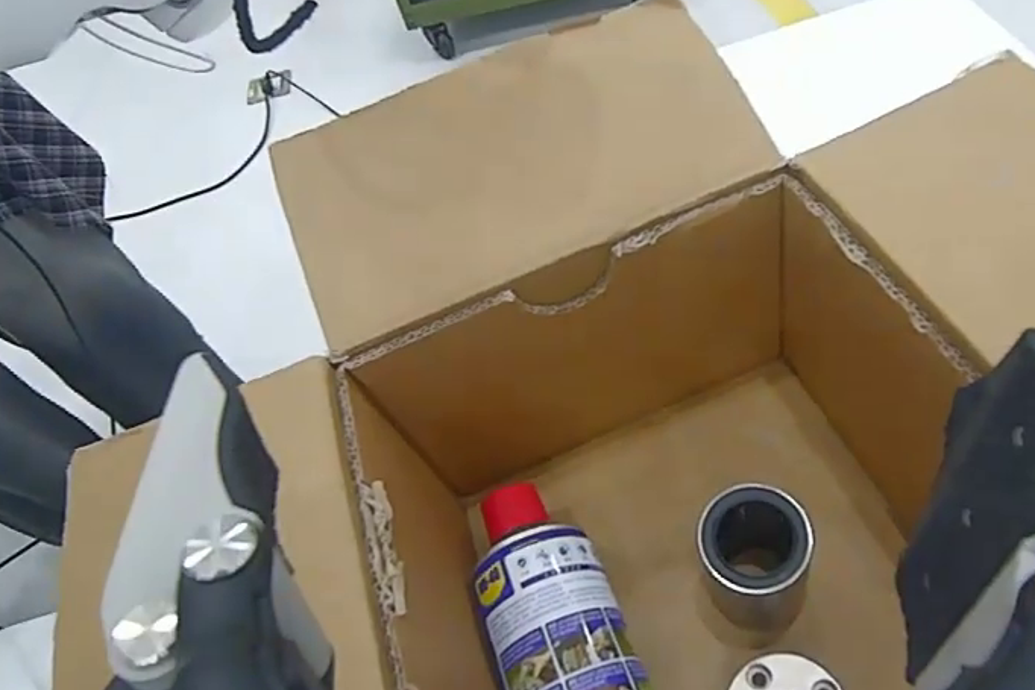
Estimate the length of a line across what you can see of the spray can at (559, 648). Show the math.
Physical size ≈ 6.0 cm
Opposite edges: (498, 672), (624, 624)
Apparent size = √((624 - 498)² + (672 - 624)²) = 135 px
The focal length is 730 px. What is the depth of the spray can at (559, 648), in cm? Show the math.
Distance = focal length · physical size / apparent size = 730 · 6.0 / 135 = 32.4 cm
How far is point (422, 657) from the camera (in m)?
0.264
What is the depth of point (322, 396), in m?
0.311
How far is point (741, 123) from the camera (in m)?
0.349
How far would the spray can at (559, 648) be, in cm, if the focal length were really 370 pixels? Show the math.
Distance = focal length · physical size / apparent size = 370 · 6.0 / 135 = 16.4 cm
